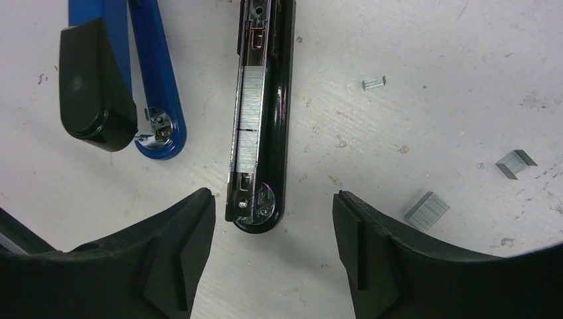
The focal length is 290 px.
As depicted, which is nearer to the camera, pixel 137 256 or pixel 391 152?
pixel 137 256

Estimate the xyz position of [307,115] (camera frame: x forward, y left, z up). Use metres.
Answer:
(0.184, -0.018, 0.027)

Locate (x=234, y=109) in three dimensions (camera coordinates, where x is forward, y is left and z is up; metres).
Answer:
(0.192, 0.030, 0.033)

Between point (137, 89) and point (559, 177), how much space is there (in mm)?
260

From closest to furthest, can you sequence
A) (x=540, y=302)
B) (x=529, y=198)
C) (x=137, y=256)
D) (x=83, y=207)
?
(x=540, y=302) < (x=137, y=256) < (x=529, y=198) < (x=83, y=207)

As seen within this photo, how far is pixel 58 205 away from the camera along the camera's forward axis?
0.721 feet

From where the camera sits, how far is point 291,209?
7.35 inches

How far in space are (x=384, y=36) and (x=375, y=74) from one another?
23 mm

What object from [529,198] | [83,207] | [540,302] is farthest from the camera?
[83,207]

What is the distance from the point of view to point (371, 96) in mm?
176

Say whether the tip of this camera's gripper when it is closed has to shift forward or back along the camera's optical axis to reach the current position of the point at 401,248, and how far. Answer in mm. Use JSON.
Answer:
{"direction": "back", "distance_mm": 76}

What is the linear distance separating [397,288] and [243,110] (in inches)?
4.74

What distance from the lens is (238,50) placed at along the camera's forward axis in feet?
0.57

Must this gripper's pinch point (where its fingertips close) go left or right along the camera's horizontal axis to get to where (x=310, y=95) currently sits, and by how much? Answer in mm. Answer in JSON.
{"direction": "right", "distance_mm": 23}

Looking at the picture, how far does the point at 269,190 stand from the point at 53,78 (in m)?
0.19

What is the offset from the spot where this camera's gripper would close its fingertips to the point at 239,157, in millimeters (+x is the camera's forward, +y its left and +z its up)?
(13, 19, 19)

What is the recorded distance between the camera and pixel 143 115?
184mm

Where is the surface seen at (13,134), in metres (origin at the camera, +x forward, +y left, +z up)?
(0.226, 0.211, 0.019)

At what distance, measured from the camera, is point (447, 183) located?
16.9cm

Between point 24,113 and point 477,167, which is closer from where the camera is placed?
point 477,167

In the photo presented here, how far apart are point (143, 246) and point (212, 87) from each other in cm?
14.0

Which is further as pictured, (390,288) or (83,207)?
(83,207)

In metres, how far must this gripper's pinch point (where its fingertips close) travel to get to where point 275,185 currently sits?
0.03

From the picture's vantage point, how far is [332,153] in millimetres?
181

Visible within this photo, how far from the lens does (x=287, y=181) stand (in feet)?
0.61

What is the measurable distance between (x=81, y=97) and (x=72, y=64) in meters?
0.02

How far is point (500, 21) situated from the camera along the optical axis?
16.2 cm
